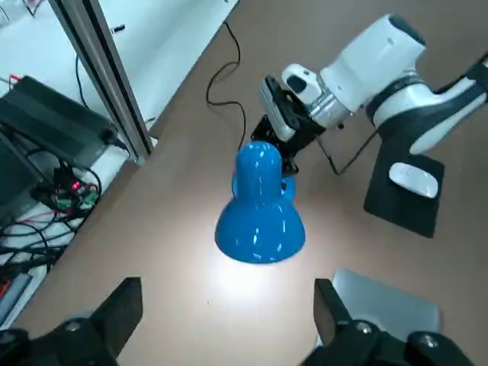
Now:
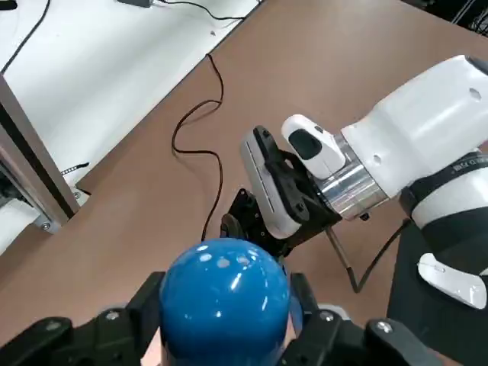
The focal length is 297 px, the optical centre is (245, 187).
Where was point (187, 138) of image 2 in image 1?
[217, 93]
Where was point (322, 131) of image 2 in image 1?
[309, 73]
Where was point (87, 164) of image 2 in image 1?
[154, 117]
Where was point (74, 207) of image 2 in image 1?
[151, 147]
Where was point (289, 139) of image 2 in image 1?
[286, 81]
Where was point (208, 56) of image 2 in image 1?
[225, 23]
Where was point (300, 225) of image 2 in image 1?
[294, 131]
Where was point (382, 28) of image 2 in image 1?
out of view
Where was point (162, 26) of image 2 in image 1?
out of view
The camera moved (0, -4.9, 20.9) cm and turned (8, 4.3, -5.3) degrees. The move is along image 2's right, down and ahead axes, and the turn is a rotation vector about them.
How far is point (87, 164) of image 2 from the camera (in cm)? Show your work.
Match in image 1: (154, 117)
Lens distortion: small
With the camera's turn undone = (154, 117) rotated by (-8, -4.3, 5.3) degrees = (137, 149)
Disparity in x = 137 - 87 = 50 px
Pixels from centre = 137 - 245 = -108 px
Depth = (focal length * move right - pixels from centre * move ahead) / disparity = (297 * 0 - (-108) * 20.9) / 50 = (0 - (-2257.2)) / 50 = 2257.2 / 50 = 45.1 cm
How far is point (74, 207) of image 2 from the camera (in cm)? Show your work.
Match in image 1: (151, 147)
Lens distortion: small
With the camera's turn undone = (151, 147) rotated by (-8, -4.3, 5.3) degrees = (129, 179)
Disparity in x = 129 - 74 = 55 px
Pixels from centre = 129 - 245 = -116 px
Depth = (focal length * move right - pixels from centre * move ahead) / disparity = (297 * 0 - (-116) * 20.9) / 55 = (0 - (-2424.4)) / 55 = 2424.4 / 55 = 44.1 cm
